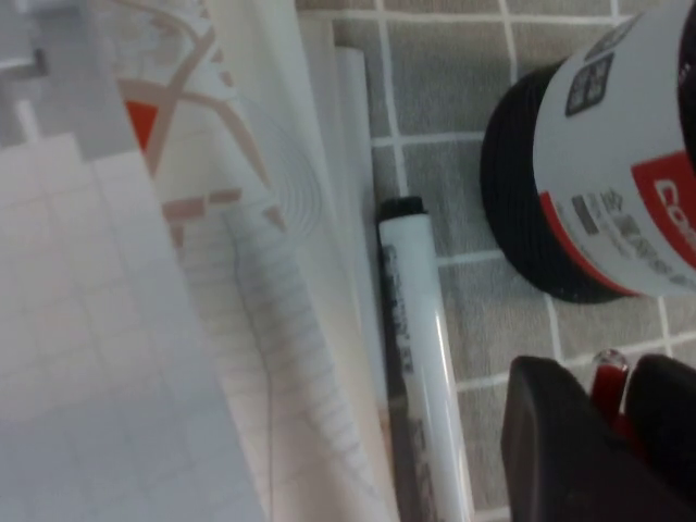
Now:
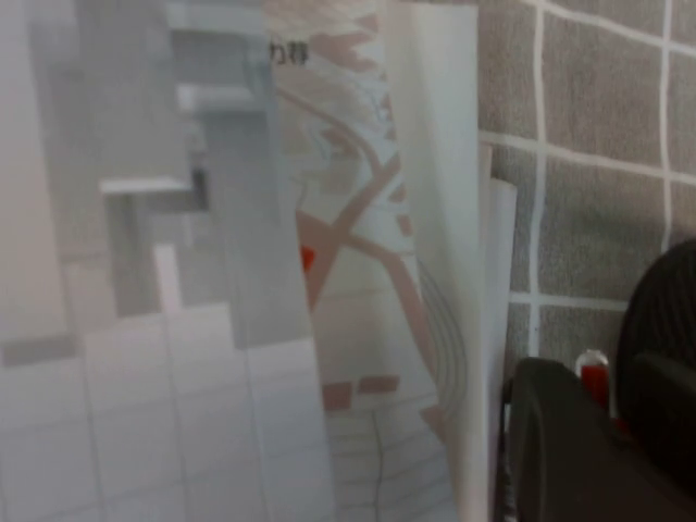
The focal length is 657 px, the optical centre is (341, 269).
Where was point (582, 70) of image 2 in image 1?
out of view
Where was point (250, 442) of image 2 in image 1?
[106, 219]
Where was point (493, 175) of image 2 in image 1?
[338, 44]
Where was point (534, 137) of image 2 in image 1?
[372, 7]
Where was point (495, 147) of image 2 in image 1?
[337, 21]
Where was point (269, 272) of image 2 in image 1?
[99, 111]
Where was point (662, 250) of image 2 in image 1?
[512, 82]
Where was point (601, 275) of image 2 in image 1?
[455, 112]
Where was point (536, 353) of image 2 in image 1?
[405, 185]
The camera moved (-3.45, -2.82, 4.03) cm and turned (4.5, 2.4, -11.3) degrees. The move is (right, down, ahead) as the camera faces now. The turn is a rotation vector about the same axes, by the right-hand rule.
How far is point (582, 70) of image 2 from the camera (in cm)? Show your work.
In image 1: out of view, so can't triangulate
Depth ~ 18.3 cm
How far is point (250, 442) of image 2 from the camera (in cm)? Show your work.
In image 1: (106, 219)
Lens distortion: small
Corrected for the turn = (106, 219) rotated by (-4.5, -2.4, 11.3) degrees = (86, 222)
Disparity in y = 222 - 442 = -220 px
Pixels from centre = 222 - 269 = -47 px
Depth = (focal length * move down - pixels from centre * move ahead) / disparity = (657 * (-2.82) - (-47) * 4.03) / (-220) = (-1852.74 - (-189.41)) / (-220) = -1663.33 / (-220) = 7.6 cm
